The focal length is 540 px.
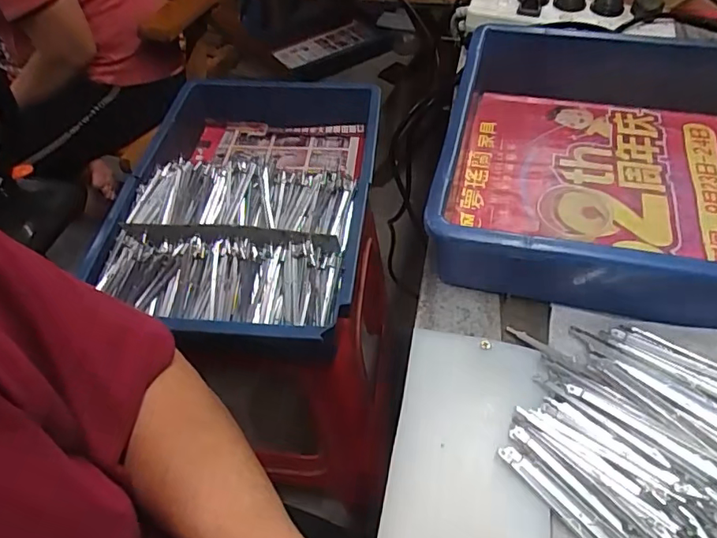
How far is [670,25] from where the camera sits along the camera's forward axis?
578 millimetres

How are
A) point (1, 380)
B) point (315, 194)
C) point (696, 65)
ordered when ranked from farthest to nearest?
1. point (315, 194)
2. point (696, 65)
3. point (1, 380)

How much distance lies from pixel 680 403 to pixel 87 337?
336mm

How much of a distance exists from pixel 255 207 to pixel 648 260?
1.374 feet

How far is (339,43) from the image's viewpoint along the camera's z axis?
1764 mm

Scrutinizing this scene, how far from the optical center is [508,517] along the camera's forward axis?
0.990 feet

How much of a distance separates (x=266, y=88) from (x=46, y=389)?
2.065 feet

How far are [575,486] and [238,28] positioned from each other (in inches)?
44.49

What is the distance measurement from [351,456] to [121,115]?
0.704 metres

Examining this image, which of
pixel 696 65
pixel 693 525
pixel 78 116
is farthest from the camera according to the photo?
pixel 78 116

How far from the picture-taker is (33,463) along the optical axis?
210 mm

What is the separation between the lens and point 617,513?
296 mm

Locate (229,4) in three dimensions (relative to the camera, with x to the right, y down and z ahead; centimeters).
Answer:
(-26.4, -54.3, 110.1)

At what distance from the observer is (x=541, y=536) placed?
298 millimetres

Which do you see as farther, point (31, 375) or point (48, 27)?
point (48, 27)

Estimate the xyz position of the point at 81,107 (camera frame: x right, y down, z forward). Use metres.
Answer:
(-0.470, -0.274, 0.909)

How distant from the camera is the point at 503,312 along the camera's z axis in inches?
15.76

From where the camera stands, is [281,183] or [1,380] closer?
[1,380]

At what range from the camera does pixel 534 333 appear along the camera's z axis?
379 mm

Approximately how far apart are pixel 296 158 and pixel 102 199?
421 millimetres

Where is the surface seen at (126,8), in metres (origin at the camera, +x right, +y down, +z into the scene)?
(-0.376, -0.422, 0.868)

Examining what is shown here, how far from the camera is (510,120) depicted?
1.749ft

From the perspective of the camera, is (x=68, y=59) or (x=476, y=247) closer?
(x=476, y=247)
